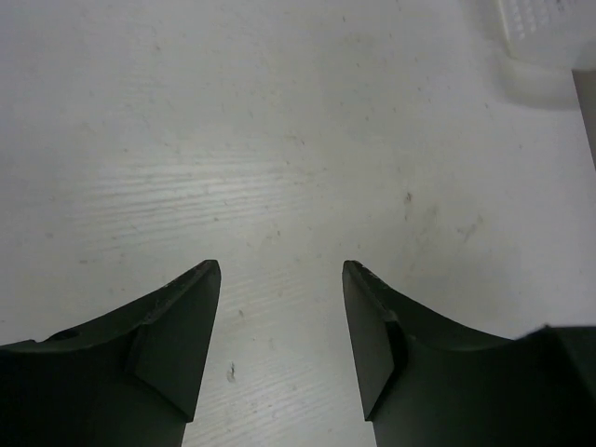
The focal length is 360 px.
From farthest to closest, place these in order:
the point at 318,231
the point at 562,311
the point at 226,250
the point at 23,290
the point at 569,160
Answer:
1. the point at 569,160
2. the point at 562,311
3. the point at 318,231
4. the point at 226,250
5. the point at 23,290

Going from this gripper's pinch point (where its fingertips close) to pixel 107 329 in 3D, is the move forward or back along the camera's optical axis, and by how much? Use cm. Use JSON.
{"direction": "back", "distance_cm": 7.0}

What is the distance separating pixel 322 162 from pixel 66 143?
0.163 metres

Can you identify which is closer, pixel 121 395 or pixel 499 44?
pixel 121 395

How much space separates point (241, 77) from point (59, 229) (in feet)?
0.483

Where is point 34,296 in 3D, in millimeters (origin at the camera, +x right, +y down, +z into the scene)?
(-124, 33, 175)

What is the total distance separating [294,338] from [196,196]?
112mm

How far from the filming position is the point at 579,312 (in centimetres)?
42.7

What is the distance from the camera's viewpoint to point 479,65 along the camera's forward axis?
390 mm

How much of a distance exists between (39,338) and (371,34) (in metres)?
0.325

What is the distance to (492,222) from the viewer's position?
1.196 ft

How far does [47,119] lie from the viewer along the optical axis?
187 mm

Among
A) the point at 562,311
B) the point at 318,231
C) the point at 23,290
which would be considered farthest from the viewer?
the point at 562,311

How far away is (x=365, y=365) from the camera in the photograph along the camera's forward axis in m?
0.108

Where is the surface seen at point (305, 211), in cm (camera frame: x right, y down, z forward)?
(1.0, -1.2, 25.6)

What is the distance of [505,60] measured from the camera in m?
0.419

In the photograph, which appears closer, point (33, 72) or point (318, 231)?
point (33, 72)

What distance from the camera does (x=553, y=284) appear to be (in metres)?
0.406

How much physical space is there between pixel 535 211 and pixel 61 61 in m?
0.461

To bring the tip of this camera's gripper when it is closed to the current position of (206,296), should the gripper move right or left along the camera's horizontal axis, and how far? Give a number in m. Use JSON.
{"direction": "left", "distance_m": 0.026}

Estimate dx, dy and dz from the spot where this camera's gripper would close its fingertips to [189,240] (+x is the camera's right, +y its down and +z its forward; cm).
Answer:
(-5.5, -0.9, 6.5)

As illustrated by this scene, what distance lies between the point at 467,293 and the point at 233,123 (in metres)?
0.255

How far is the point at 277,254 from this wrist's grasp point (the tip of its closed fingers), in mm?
92

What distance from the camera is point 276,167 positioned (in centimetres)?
24.9

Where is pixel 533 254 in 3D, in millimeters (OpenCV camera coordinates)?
(265, 28, 394)

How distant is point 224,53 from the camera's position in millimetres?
242

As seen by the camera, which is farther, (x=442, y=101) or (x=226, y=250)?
(x=442, y=101)
